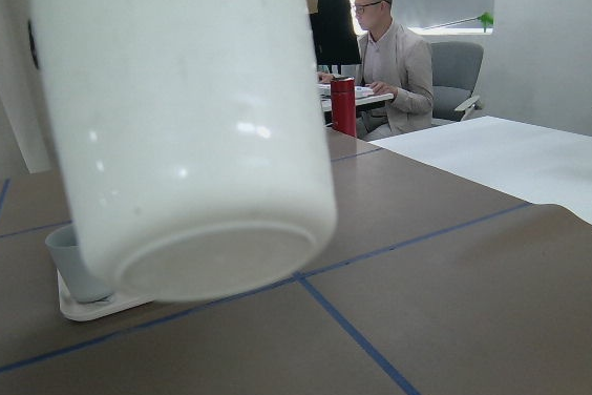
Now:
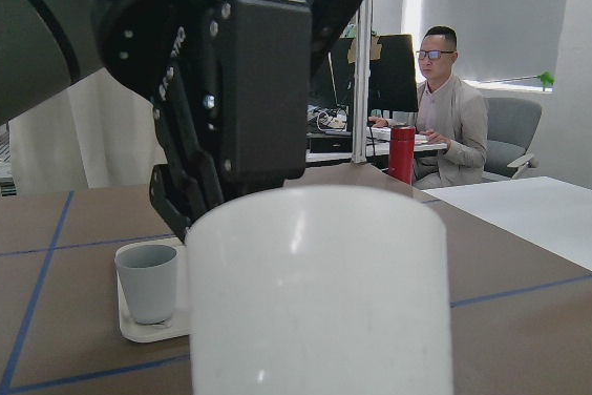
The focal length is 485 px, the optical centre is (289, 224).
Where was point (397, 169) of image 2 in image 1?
[340, 122]
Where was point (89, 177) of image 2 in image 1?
[29, 162]
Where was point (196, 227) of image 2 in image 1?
moved
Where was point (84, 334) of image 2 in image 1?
[25, 320]
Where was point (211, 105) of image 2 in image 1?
moved
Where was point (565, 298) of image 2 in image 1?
[499, 229]
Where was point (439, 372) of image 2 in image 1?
moved
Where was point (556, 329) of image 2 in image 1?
[490, 258]
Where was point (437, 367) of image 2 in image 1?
moved
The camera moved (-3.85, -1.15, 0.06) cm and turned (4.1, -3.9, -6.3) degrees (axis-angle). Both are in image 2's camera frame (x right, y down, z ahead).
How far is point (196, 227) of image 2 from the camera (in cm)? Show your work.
In image 1: it moved, so can't triangulate
Estimated depth ≈ 14.4 cm
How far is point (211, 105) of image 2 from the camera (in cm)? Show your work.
In image 1: it moved, so can't triangulate
Estimated depth ≈ 18.8 cm
